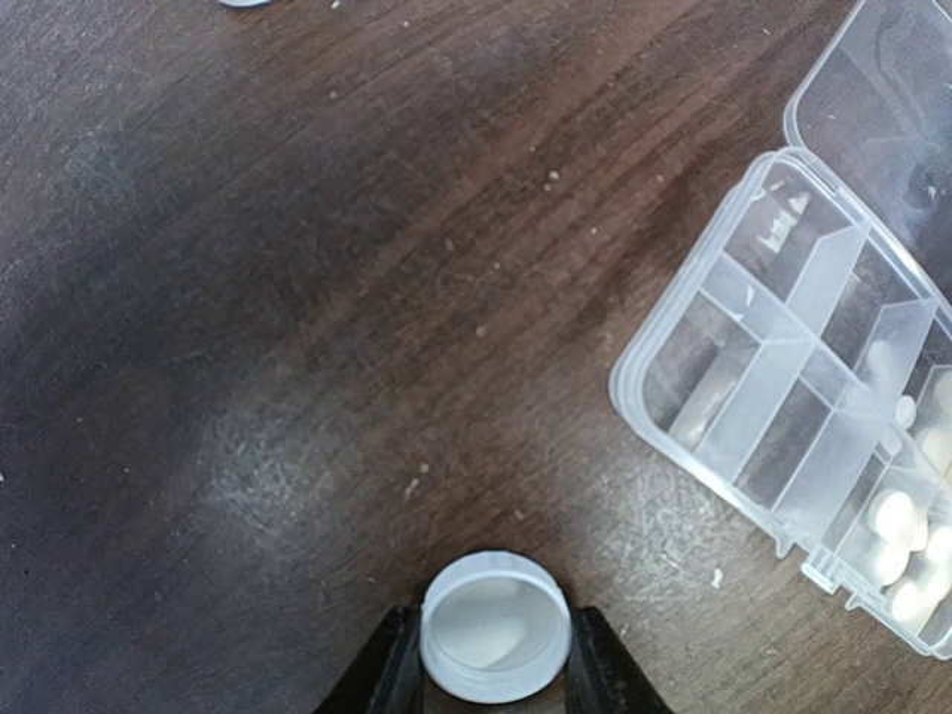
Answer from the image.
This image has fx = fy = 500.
Prompt: What up/down adjustment of the end effector, in its own frame, centers it on the white bottle cap at pixel column 497, row 621 (centimeters)?
Response: up: 0.4 cm

Prompt: Tell me how far into the scene the white bottle cap at pixel column 497, row 621 sits, measured from the camera. Measure in centimeters.
Response: 9.1 cm

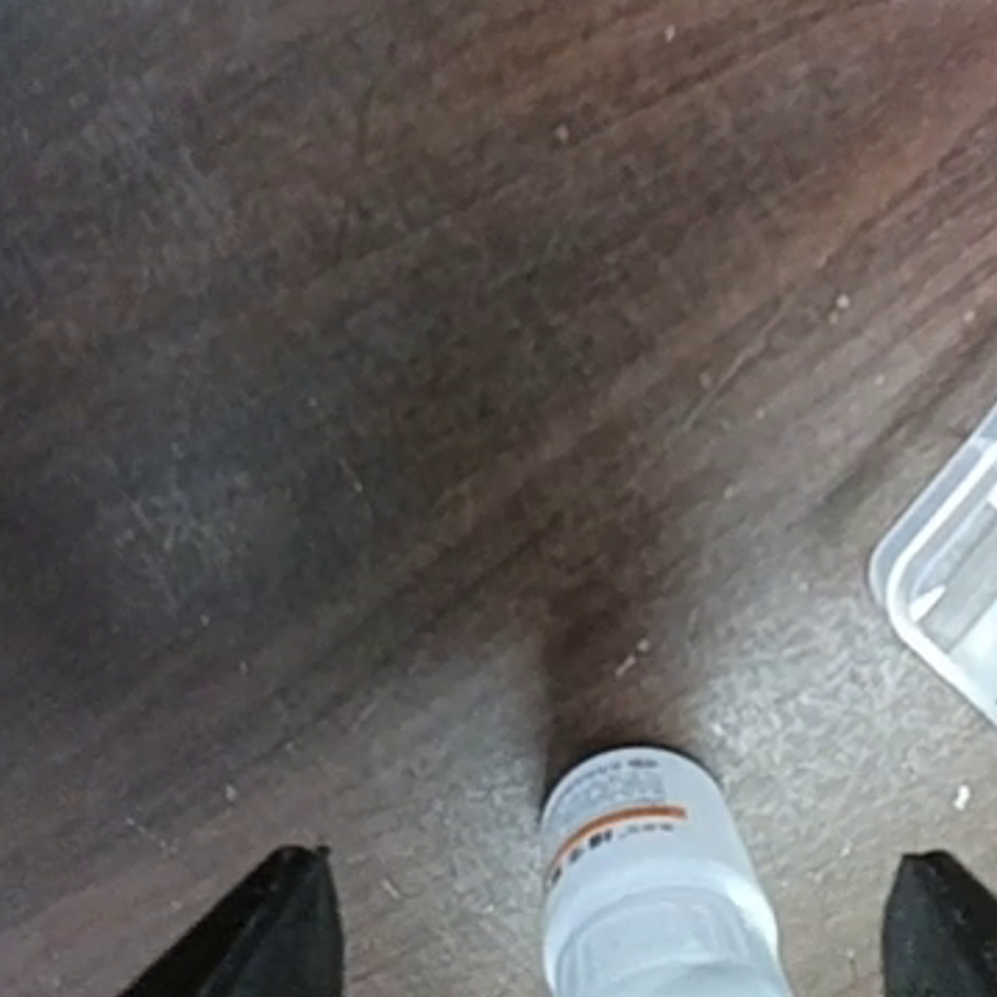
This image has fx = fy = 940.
Prompt: What up/down adjustment of the end effector, in its own frame, centers it on the white bottle at pixel column 664, row 970 (centimeters)?
Response: down: 1.1 cm

Prompt: Tell me how far into the scene the white bottle at pixel column 664, row 970 sits, measured from the camera. Measure in centimeters.
Response: 9.6 cm

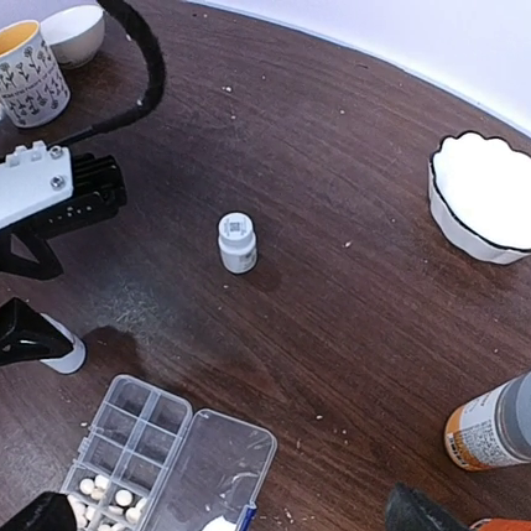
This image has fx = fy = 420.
Prompt: What up/down adjustment of the end effector, in its own frame, centers it on the white bowl at pixel column 495, row 209 (centimeters)?
Response: up: 2.4 cm

Prompt: Tell me how far into the scene the white bowl at pixel column 495, row 209 sits, measured from the camera. Measure in centimeters.
Response: 34.2 cm

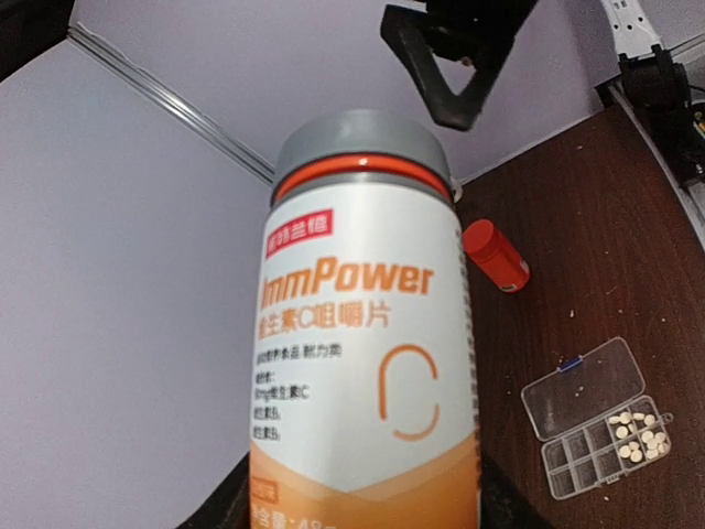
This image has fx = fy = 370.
Prompt: What up/down adjustment of the end effector, in its own frame, centers it on the grey cap (centimeters)?
Response: up: 8.3 cm

Prompt: Tell me how far into the scene the orange bottle sits, measured from the camera. Measure in centimeters.
Response: 43.8 cm

